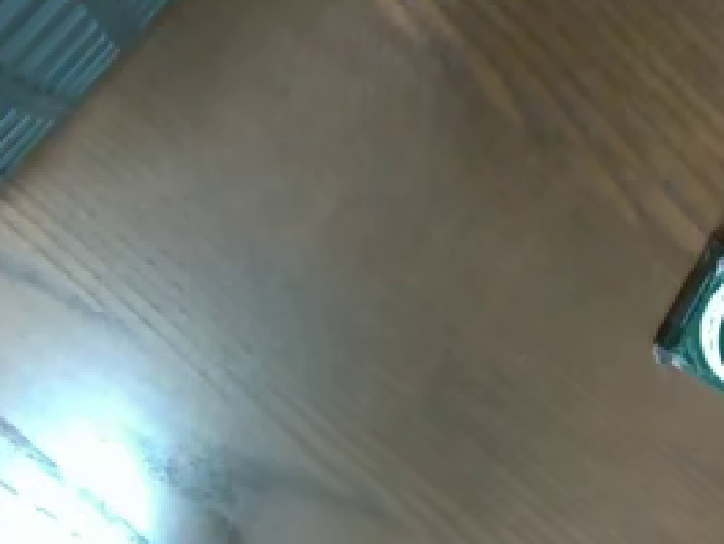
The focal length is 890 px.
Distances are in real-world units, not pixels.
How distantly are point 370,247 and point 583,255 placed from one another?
0.102m

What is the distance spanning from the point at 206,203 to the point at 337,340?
0.084 m

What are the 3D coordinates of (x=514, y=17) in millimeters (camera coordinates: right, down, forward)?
(71, -117, 410)

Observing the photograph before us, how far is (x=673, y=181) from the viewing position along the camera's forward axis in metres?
0.419

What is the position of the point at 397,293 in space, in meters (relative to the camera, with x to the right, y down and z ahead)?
(0.017, 0.010, 0.410)

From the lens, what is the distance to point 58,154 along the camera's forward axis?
395 mm

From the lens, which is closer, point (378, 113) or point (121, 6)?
point (121, 6)

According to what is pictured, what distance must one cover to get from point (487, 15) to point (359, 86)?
68 mm

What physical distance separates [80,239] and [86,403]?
71 mm

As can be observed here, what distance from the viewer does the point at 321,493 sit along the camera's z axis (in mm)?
411

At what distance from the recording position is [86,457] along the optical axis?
40.1 cm

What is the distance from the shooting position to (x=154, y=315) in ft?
1.316

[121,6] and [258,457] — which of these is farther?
[258,457]

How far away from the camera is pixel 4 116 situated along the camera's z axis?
0.929ft

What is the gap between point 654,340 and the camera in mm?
422

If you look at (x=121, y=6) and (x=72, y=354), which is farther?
(x=72, y=354)

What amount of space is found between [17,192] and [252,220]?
3.86 inches

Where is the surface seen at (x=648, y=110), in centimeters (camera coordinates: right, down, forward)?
(13.7, -7.7, 41.7)

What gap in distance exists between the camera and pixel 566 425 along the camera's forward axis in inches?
16.51

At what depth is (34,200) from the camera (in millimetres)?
395

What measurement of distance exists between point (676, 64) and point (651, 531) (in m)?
0.230
